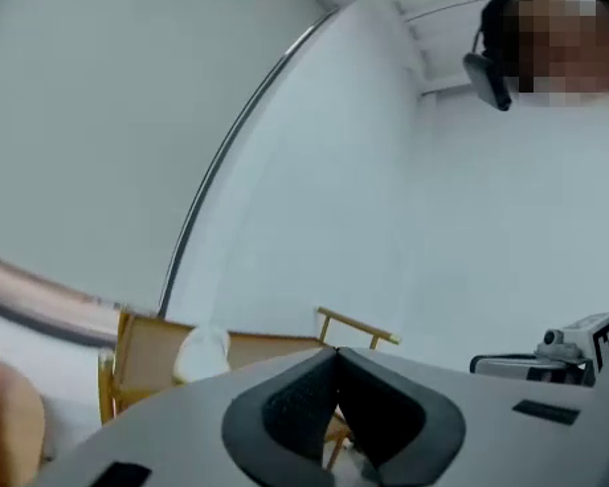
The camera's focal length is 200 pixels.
closer one (the spot at column 377, row 261, the spot at column 283, row 339):
the spot at column 283, row 339
the spot at column 310, row 221–the spot at column 438, row 154 distance:
1.118 m
depth separation the spot at column 483, row 213 to the spot at column 438, row 154:
0.294 m
camera range to the spot at column 310, row 221:
0.750 m
measured distance the spot at column 425, row 208 to the spot at column 483, row 213:
0.356 m
viewer distance to the spot at column 250, row 270:
0.620 m
the spot at column 425, row 208 depth estimate:
1.106 m
